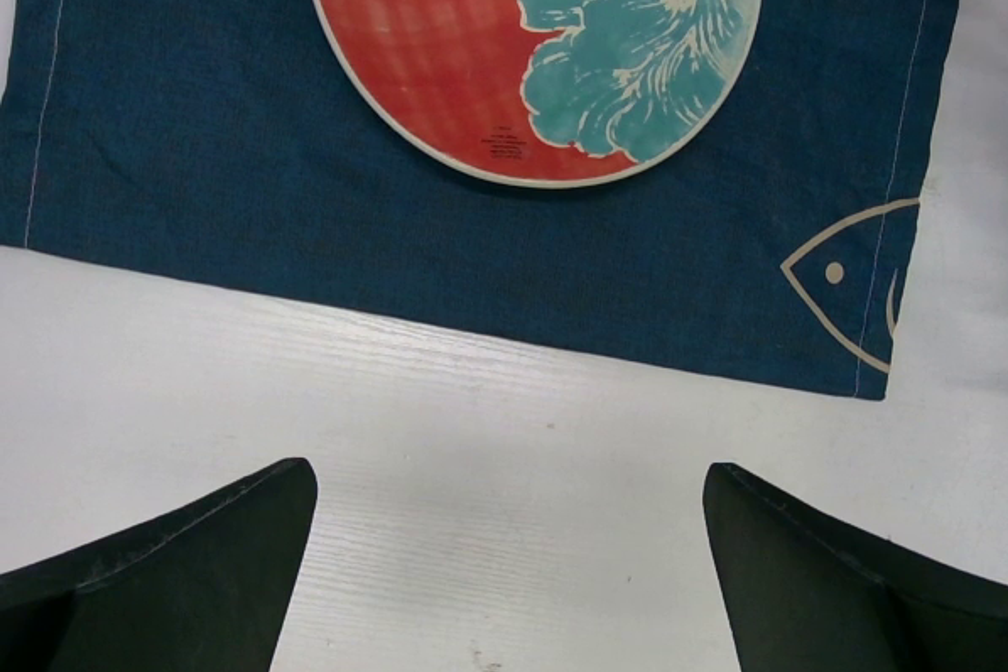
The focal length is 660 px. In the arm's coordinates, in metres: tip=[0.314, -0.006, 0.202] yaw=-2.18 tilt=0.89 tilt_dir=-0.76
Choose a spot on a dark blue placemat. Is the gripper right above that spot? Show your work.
Dark blue placemat: pixel (189, 135)
Going straight down, the gripper lands at: (459, 431)
Gap right in the image ≈ -0.126 m
Gap up in the image ≈ 0.139 m
Image right, in the arm's axes = (cos(yaw), sin(yaw)) = (cos(-2.18), sin(-2.18)) = (-0.572, -0.820)
Image up, in the arm's axes = (-sin(yaw), cos(yaw)) = (0.820, -0.572)
Move = gap right · image right + gap up · image up = -0.126 · (-0.572, -0.820) + 0.139 · (0.820, -0.572) = (0.186, 0.024) m
Target = tip + move = (0.314, -0.006) + (0.186, 0.024) = (0.500, 0.018) m
Length of the move = √(0.186² + 0.024²) = 0.188 m
Lined up (within 0.02 m)? 0.188 ≥ 0.02, so no
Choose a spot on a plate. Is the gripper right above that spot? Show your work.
Plate: pixel (542, 85)
Going straight down, the gripper lands at: (459, 431)
Gap right in the image ≈ 0.039 m
Gap up in the image ≈ 0.168 m
Image right, in the arm's axes = (cos(yaw), sin(yaw)) = (cos(-2.18), sin(-2.18)) = (-0.572, -0.820)
Image up, in the arm's axes = (-sin(yaw), cos(yaw)) = (0.820, -0.572)
Move = gap right · image right + gap up · image up = 0.039 · (-0.572, -0.820) + 0.168 · (0.820, -0.572) = (0.115, -0.128) m
Target = tip + move = (0.314, -0.006) + (0.115, -0.128) = (0.429, -0.134) m
Length of the move = √(0.115² + (-0.128)²) = 0.172 m
Lined up (within 0.02 m)? 0.172 ≥ 0.02, so no
